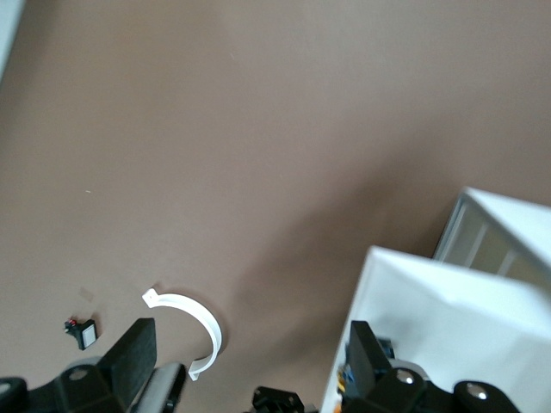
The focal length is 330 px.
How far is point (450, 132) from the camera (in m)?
0.401
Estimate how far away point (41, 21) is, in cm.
46.1
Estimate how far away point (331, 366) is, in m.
0.566
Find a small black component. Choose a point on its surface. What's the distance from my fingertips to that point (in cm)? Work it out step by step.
Where the fingertips would meet: at (255, 329), depth ~ 16.4 cm
Small black component: at (83, 331), depth ~ 64.5 cm
Ahead = object depth - fingertip depth = 64.5 - 16.4 = 48.1 cm
Right of the fingertips ~ -36.9 cm
Down from the fingertips ~ 18.2 cm
Distance = sqrt(ahead**2 + right**2 + down**2) = sqrt(48.1**2 + (-36.9)**2 + 18.2**2) = 63.3 cm
